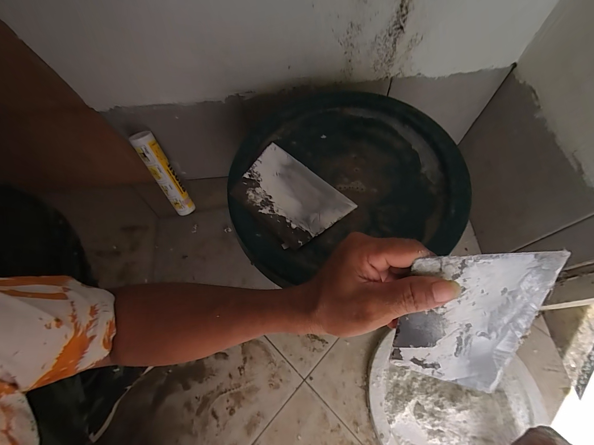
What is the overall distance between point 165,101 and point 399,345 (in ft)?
1.89

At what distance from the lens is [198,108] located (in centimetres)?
52.8

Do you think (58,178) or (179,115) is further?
(58,178)

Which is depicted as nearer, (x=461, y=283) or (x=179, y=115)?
(x=461, y=283)

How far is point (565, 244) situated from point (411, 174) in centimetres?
30.9

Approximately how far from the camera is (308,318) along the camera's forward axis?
211 millimetres

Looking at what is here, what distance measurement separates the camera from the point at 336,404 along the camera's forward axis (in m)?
0.50

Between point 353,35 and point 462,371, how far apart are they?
19.08 inches

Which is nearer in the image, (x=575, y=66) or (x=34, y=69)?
(x=575, y=66)

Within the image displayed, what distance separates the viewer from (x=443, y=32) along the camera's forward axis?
1.378ft

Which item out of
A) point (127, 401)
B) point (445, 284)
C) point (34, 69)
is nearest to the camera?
point (445, 284)

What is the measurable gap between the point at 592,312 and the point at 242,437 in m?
0.85

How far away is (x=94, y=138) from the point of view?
1.949 feet

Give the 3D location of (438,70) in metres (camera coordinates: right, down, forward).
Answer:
(0.269, -0.290, 0.478)

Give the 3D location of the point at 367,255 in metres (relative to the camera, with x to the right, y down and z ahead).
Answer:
(0.053, 0.025, 0.190)

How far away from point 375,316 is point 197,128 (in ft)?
1.87

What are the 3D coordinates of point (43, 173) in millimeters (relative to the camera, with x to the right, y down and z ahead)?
(-634, -124, 629)

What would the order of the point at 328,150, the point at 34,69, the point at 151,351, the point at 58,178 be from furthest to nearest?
the point at 58,178, the point at 34,69, the point at 328,150, the point at 151,351

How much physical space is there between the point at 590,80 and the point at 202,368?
832 millimetres

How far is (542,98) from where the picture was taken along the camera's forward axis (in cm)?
42.7

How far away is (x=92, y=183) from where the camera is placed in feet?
2.27

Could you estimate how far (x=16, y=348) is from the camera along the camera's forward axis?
19.7 cm

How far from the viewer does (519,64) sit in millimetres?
467
